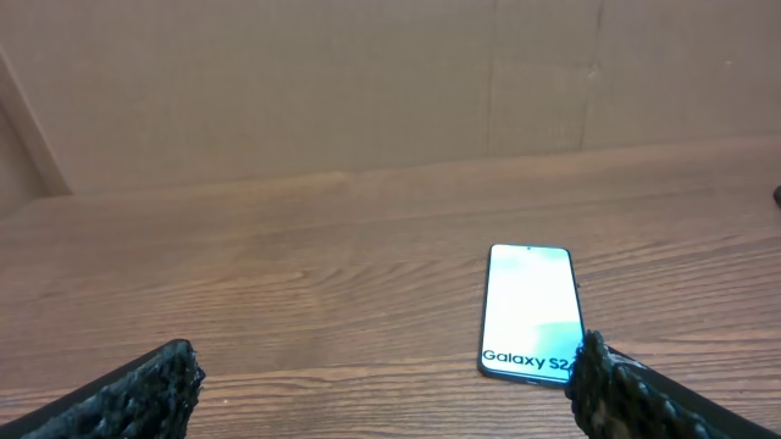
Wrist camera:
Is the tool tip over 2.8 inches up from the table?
yes

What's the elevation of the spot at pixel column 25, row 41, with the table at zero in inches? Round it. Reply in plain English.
It's 9 inches up.

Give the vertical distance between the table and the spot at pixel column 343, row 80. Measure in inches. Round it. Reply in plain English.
It's 6 inches up.

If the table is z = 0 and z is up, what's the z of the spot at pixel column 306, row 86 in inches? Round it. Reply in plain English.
Its height is 5 inches.

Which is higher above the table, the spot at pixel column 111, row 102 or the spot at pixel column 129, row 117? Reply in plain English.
It's the spot at pixel column 111, row 102.

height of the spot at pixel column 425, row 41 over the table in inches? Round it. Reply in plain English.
It's 7 inches up.

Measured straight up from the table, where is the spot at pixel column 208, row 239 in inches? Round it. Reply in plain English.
Its height is 0 inches.

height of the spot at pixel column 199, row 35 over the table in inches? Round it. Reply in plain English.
Its height is 8 inches.

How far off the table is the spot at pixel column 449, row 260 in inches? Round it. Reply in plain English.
It's 0 inches up.

